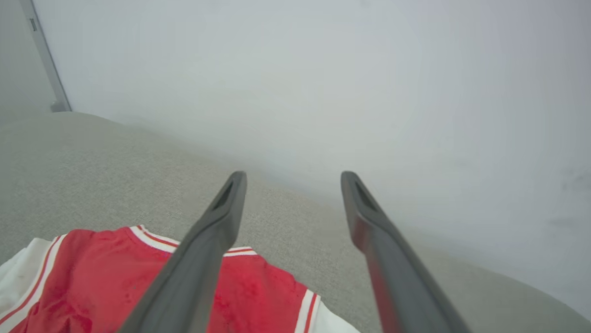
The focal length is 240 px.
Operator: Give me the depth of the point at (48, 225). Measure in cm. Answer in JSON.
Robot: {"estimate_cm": 27.3}
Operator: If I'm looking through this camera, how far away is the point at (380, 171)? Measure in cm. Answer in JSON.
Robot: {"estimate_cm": 50.7}
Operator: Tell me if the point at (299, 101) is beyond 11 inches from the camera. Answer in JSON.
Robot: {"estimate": true}
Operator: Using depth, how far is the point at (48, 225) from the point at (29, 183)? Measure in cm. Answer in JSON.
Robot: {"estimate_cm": 11.4}
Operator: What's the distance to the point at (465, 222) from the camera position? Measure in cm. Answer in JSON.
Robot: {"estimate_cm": 48.8}
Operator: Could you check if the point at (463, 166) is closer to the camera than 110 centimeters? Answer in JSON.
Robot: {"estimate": true}
